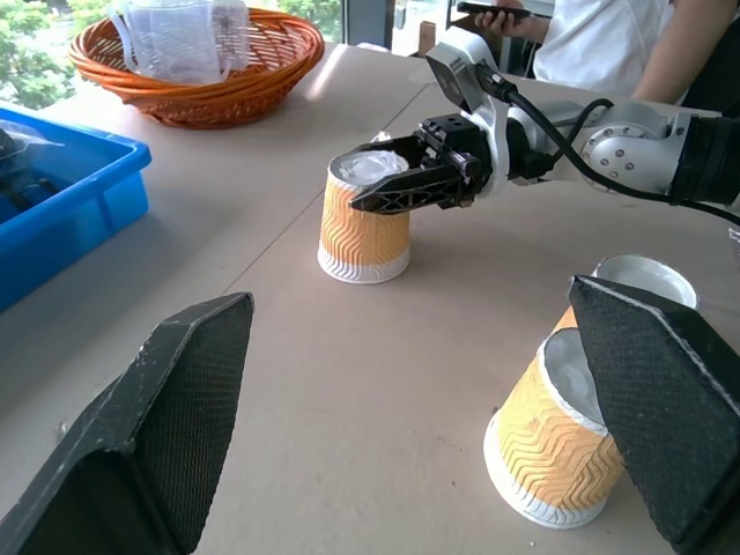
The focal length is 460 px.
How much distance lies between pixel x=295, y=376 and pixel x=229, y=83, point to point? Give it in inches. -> 12.9 inches
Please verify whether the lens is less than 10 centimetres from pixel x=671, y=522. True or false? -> true
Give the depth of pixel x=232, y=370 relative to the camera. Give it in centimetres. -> 8.7 centimetres
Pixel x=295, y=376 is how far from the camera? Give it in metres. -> 0.292 metres
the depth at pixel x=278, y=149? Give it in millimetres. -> 502 millimetres
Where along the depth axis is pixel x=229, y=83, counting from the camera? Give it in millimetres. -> 464 millimetres
